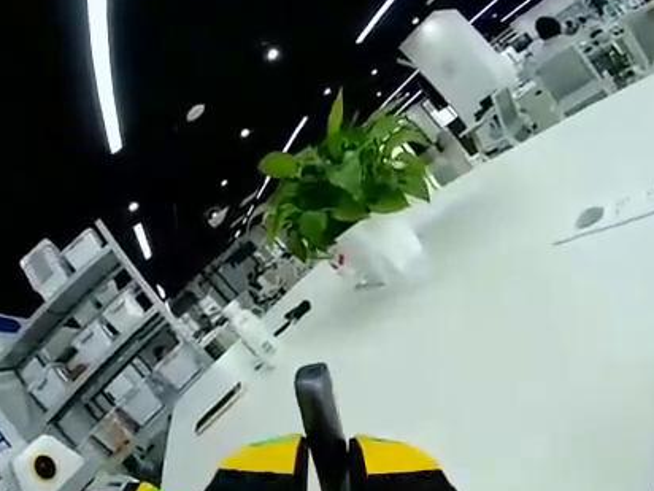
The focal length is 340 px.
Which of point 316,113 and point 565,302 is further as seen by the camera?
point 316,113

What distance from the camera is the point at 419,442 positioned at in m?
0.21

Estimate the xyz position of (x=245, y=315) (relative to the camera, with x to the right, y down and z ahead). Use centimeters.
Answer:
(-17.4, 14.7, 68.5)

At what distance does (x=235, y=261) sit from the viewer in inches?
202.64

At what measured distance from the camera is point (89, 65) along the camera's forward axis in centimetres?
143.5

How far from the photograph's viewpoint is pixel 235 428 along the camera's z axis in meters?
0.51

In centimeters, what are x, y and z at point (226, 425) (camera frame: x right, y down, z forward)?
(-19.4, 33.9, 55.2)

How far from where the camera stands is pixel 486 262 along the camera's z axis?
0.40 metres

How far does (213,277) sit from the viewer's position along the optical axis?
5.03 metres

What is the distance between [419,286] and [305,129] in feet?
16.55

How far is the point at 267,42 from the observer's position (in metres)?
3.03

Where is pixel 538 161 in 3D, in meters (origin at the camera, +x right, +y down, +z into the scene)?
(0.430, -0.185, 0.570)

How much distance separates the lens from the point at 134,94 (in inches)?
91.44

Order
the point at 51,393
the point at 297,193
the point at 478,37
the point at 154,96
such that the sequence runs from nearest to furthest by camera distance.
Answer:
the point at 297,193 → the point at 51,393 → the point at 154,96 → the point at 478,37

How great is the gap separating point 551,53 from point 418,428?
2.52 m

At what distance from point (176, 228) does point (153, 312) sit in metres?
2.94

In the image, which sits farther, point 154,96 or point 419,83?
point 419,83

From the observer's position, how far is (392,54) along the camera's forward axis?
209.19 inches

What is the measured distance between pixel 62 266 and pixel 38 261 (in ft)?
0.67

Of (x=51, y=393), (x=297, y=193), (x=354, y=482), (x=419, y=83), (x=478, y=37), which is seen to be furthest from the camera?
(x=419, y=83)

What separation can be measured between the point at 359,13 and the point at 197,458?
15.189 ft

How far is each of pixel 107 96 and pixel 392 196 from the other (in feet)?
7.18

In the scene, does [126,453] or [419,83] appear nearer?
[126,453]
